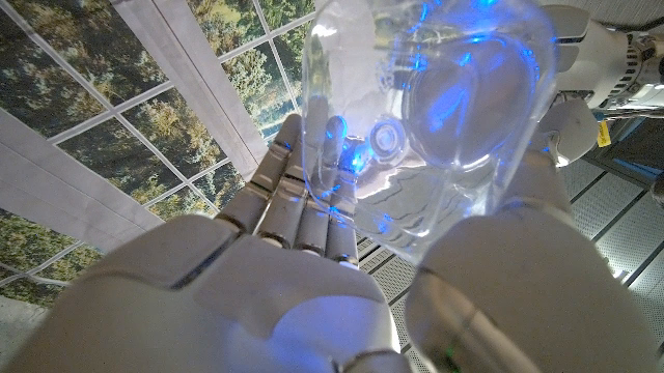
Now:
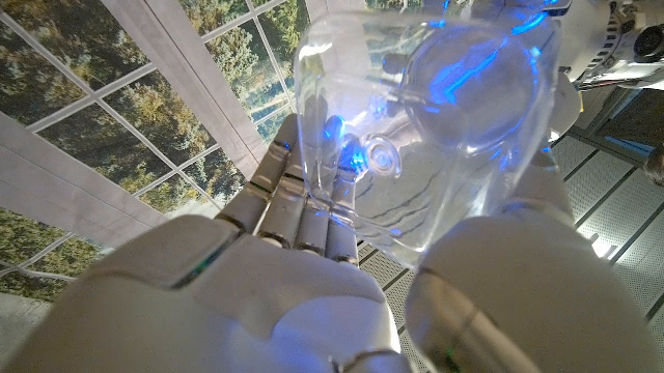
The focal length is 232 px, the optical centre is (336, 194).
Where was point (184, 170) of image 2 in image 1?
[194, 182]
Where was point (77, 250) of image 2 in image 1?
[85, 258]
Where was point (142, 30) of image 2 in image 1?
[163, 50]
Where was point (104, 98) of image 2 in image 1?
[122, 113]
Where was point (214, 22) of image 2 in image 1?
[231, 44]
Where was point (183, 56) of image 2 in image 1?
[200, 75]
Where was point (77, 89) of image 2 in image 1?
[98, 105]
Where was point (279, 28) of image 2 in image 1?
[293, 50]
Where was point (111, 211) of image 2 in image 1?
[121, 221]
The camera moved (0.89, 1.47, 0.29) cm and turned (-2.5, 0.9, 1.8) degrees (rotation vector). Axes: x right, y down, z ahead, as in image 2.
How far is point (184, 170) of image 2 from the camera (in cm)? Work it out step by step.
In image 1: (194, 182)
Lens distortion: small
With the camera's turn undone = (194, 182) rotated by (2.5, -0.9, -1.8) degrees = (188, 176)
Parallax in y = 176 − 170 = 6 px, too small to triangulate
Depth ≈ 59.1 cm
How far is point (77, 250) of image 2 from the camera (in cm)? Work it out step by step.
In image 1: (85, 258)
Lens distortion: small
With the camera's turn undone = (85, 258) rotated by (2.5, -0.9, -1.8) degrees = (82, 256)
Parallax in y = 256 − 250 = 6 px, too small to triangulate
Depth ≈ 57.0 cm
